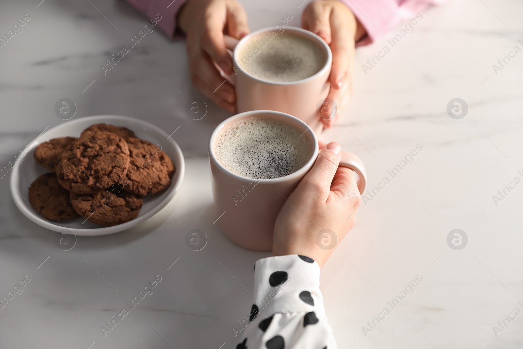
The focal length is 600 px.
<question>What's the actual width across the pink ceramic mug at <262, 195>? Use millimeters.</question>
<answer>It's about 84 millimeters across.</answer>
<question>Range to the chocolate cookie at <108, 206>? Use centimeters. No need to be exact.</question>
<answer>About 51 centimeters.</answer>
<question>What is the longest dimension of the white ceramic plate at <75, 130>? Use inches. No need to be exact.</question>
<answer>Around 6 inches long.</answer>
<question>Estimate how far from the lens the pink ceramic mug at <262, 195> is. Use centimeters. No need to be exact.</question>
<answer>About 46 centimeters from the camera.</answer>
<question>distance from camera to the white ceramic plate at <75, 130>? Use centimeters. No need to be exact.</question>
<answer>Maybe 58 centimeters.</answer>
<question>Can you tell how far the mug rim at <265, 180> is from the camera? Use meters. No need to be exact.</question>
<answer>About 0.45 meters.</answer>
